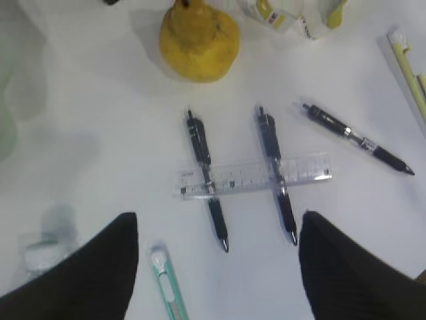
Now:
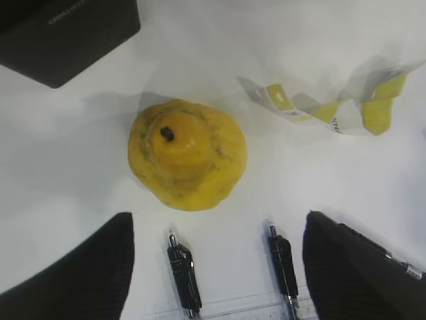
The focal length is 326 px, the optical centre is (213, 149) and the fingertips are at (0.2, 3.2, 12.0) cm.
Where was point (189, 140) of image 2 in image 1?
[198, 8]
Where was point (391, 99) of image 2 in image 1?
[343, 3]
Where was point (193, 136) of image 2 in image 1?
[201, 6]
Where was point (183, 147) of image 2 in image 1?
[194, 12]
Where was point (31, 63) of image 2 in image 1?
out of view
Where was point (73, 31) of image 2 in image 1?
out of view
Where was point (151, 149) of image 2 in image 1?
[175, 14]
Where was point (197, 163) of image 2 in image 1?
[204, 27]
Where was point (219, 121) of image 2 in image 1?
[219, 12]
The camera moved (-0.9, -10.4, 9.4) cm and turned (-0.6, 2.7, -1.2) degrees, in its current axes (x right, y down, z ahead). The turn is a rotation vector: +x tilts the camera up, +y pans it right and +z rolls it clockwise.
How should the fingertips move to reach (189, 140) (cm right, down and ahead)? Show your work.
In image 1: (198, 8)
Lens distortion: small
With the camera's turn undone = (198, 8) rotated by (0.6, -2.7, 1.2) degrees = (185, 3)
Disparity in y = 3 - 140 = -137 px
Pixels from centre = 3 - 149 = -146 px
Depth = (focal length * move down - pixels from centre * move ahead) / disparity = (326 * (-10.4) - (-146) * 9.4) / (-137) = (-3390.4 - (-1372.4)) / (-137) = -2018 / (-137) = 14.7 cm
Right of the camera = (x - centre x) * depth / focal length = (189 - 213) * 14.7 / 326 = -1.1 cm
Down from the camera = (y - centre y) * depth / focal length = (140 - 149) * 14.7 / 326 = -0.4 cm
From the fingertips = (right, down, depth) - fingertips = (-1.1, -0.4, 14.7) - (0.2, 3.2, 12.0) = (-1.3, -3.6, 2.7) cm
Between the fingers? no
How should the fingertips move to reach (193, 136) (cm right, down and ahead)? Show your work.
In image 1: (201, 6)
Lens distortion: small
With the camera's turn undone = (201, 6) rotated by (0.6, -2.7, 1.2) degrees = (189, 1)
Disparity in y = 1 - 136 = -135 px
Pixels from centre = 1 - 149 = -148 px
Depth = (focal length * move down - pixels from centre * move ahead) / disparity = (326 * (-10.4) - (-148) * 9.4) / (-135) = (-3390.4 - (-1391.2)) / (-135) = -1999.2 / (-135) = 14.8 cm
Right of the camera = (x - centre x) * depth / focal length = (193 - 213) * 14.8 / 326 = -0.9 cm
Down from the camera = (y - centre y) * depth / focal length = (136 - 149) * 14.8 / 326 = -0.6 cm
From the fingertips = (right, down, depth) - fingertips = (-0.9, -0.6, 14.8) - (0.2, 3.2, 12.0) = (-1.1, -3.8, 2.8) cm
Between the fingers? no
